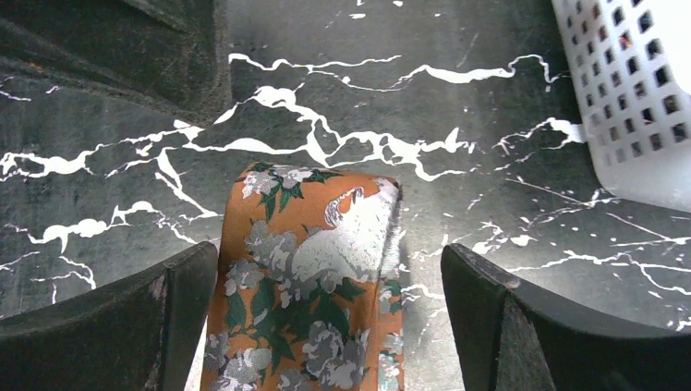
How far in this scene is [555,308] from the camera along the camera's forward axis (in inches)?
3.23

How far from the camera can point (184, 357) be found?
0.390 feet

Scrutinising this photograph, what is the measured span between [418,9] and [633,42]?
10.8cm

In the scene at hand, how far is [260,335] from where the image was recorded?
141mm

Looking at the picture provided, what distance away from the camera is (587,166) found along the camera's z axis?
21.4 centimetres

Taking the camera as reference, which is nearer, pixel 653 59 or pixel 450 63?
pixel 653 59

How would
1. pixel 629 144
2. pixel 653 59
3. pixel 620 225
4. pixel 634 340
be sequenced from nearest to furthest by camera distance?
pixel 634 340 → pixel 653 59 → pixel 629 144 → pixel 620 225

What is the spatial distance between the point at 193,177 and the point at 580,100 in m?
0.20

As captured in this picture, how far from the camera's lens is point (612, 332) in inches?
2.47

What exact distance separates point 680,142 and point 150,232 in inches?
8.68

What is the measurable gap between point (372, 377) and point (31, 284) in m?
0.17

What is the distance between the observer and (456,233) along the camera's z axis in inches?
8.04

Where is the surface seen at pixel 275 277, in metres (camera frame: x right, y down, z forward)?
(-0.025, 0.029, 0.142)

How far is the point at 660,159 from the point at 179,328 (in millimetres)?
177

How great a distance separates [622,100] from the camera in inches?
6.50

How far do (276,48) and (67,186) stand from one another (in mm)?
124

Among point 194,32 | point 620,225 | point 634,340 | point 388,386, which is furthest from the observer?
point 620,225

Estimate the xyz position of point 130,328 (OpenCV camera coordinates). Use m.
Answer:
(-0.048, 0.030, 0.089)

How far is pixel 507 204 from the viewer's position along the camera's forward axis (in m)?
0.21

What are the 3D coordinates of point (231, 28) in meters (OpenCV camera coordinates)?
(-0.060, -0.088, 0.212)

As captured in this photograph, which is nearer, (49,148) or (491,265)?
(491,265)

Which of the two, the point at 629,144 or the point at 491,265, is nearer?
the point at 491,265

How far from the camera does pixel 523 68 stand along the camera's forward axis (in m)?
0.22
